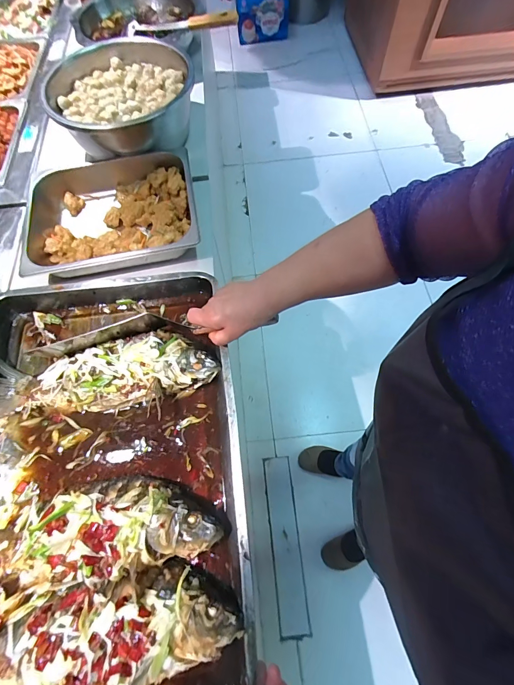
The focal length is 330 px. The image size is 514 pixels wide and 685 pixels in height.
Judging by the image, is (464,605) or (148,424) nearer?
(464,605)

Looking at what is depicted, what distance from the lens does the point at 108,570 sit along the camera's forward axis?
392 mm

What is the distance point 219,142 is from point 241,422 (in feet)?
4.92

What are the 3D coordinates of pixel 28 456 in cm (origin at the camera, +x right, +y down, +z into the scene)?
(-34.6, 17.2, 49.5)

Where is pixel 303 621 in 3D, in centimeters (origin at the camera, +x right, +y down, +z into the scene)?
(15.0, 90.3, 106.0)

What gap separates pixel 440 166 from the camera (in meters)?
1.85

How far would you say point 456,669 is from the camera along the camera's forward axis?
16.8cm

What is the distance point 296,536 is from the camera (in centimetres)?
116.2

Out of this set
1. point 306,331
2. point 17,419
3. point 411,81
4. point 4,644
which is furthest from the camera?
point 411,81

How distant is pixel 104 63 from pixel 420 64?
6.761 ft

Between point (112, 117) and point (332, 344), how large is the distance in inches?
42.79

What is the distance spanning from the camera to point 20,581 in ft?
1.38

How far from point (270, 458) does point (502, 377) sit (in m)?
1.16

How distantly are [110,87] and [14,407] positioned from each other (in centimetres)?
68.5

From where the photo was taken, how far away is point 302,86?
210.8cm

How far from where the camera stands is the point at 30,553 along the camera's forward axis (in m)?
0.42

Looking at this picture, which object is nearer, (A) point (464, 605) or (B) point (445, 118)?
(A) point (464, 605)

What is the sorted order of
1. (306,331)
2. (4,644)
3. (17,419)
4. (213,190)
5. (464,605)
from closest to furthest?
(464,605) < (4,644) < (17,419) < (306,331) < (213,190)

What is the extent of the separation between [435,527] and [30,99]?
1225mm

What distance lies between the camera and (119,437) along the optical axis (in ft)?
1.65

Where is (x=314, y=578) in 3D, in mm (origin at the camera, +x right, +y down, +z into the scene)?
(196, 807, 1118)

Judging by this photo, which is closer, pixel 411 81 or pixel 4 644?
pixel 4 644

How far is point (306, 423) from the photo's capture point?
4.297 ft
